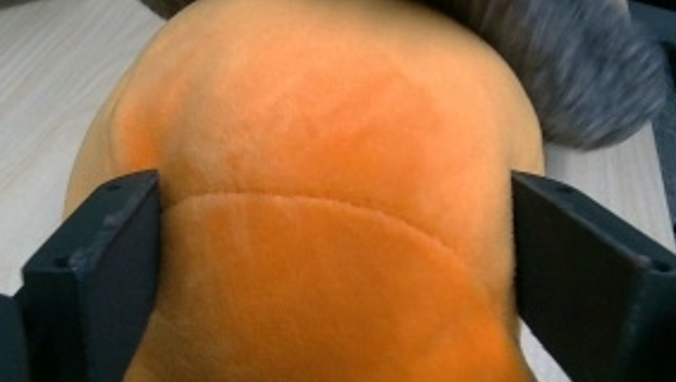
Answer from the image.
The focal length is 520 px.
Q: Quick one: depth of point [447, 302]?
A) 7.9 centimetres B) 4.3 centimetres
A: A)
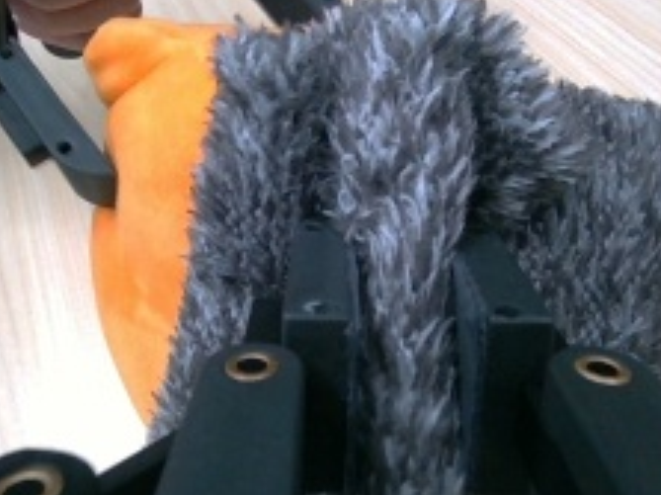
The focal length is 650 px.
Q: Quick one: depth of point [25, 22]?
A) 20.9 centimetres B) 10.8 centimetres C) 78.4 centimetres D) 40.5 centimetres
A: A)
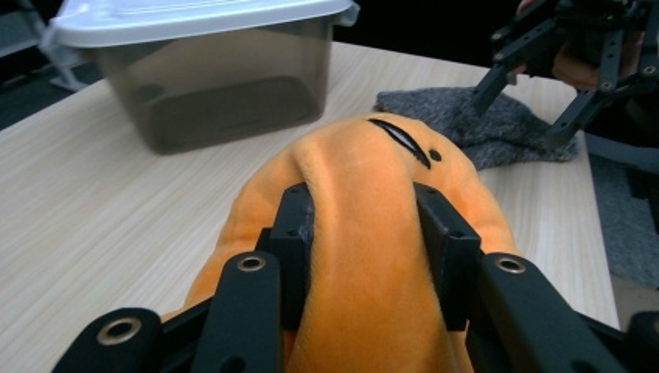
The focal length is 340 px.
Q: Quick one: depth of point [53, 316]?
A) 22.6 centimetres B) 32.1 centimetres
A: A)
